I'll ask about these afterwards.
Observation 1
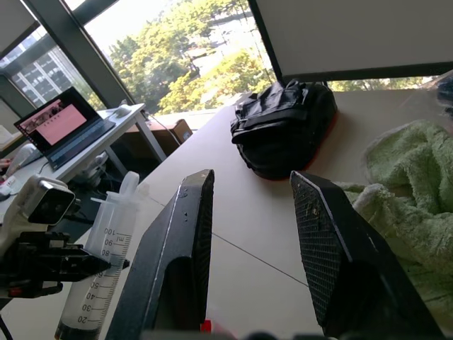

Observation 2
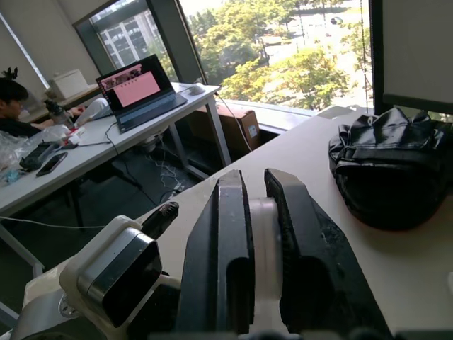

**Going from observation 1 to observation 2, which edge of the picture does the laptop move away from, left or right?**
Left

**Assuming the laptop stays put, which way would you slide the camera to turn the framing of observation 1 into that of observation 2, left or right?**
Left

